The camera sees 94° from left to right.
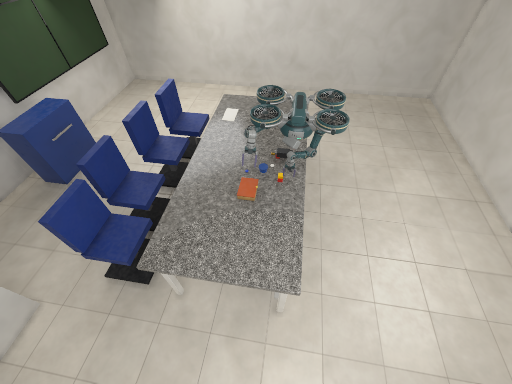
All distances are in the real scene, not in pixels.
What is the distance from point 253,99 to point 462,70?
360.0 cm

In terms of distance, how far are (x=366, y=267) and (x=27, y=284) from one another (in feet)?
11.64

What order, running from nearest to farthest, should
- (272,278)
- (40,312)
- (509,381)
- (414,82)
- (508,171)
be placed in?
(272,278)
(509,381)
(40,312)
(508,171)
(414,82)

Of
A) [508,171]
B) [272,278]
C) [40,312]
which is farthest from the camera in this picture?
[508,171]

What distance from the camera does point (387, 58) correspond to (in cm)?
441.6

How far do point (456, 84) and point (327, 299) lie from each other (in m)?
4.32

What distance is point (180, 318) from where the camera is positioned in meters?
2.26

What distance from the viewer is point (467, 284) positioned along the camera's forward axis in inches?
95.79

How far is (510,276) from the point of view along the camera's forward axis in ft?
8.14

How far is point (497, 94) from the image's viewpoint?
3.23 m

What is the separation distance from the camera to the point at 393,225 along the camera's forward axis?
289.7 cm

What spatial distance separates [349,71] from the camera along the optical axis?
4.69m

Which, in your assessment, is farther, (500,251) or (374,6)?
(374,6)

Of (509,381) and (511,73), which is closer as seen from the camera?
(509,381)

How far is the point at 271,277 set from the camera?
5.558ft

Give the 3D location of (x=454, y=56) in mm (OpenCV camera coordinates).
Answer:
(3497, -2387, 4220)

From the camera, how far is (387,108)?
15.105 ft

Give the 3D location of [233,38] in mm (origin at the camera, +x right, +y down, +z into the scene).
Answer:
(-430, -2935, 4580)

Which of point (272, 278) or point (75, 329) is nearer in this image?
point (272, 278)

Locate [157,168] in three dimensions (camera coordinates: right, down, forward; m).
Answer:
(-1.474, -0.352, 3.586)

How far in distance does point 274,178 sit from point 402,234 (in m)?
1.74

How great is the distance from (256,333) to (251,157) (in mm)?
1683

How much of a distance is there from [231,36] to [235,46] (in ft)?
0.59
